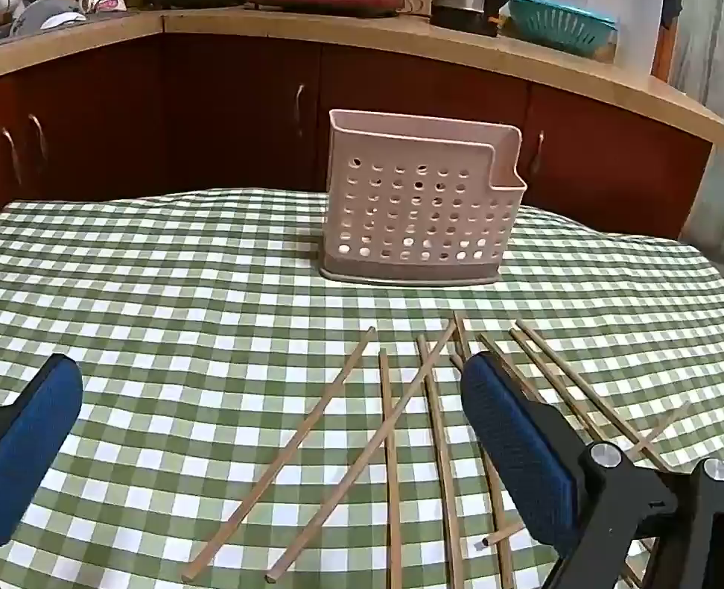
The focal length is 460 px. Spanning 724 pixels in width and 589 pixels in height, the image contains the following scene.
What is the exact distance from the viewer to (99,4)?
0.808 meters

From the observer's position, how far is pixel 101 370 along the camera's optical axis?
30.0 cm

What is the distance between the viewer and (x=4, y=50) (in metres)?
0.429

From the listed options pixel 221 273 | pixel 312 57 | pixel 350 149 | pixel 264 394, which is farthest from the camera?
pixel 312 57

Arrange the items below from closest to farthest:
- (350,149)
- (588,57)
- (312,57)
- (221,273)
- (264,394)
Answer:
(264,394)
(350,149)
(221,273)
(312,57)
(588,57)

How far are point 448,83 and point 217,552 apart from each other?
714 millimetres

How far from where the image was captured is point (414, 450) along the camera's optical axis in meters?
0.296

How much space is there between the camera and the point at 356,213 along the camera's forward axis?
15.36 inches

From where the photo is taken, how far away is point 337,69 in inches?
28.64

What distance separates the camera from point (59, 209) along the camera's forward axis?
0.457 meters

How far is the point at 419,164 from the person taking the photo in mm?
361

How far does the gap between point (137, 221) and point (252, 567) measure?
0.387 meters

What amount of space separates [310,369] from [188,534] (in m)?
0.154

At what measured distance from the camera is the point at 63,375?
92mm

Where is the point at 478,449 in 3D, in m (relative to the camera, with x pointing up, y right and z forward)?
(-0.108, 0.084, 0.301)

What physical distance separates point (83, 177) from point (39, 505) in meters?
0.670

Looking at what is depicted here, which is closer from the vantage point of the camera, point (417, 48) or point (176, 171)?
point (417, 48)

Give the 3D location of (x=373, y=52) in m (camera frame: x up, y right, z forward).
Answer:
(0.399, 0.032, 0.694)

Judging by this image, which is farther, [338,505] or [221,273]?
[221,273]

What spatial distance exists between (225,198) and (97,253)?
0.181m

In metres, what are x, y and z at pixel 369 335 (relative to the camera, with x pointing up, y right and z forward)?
(-0.033, 0.006, 0.371)

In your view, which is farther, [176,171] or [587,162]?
[176,171]

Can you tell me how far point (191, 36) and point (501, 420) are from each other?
2.989ft
